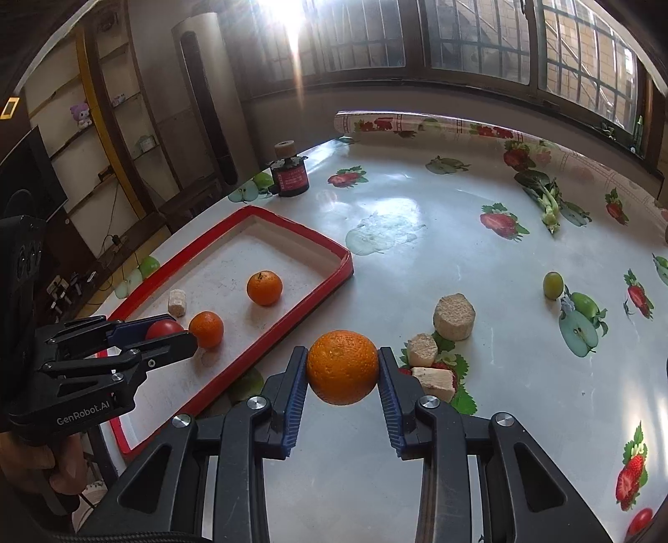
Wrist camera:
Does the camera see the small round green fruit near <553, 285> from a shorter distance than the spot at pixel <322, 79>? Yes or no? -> yes
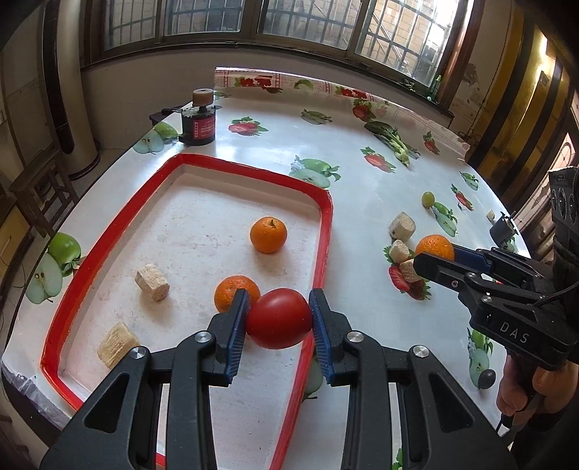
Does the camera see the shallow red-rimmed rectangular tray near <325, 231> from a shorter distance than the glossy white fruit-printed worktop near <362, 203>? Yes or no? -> yes
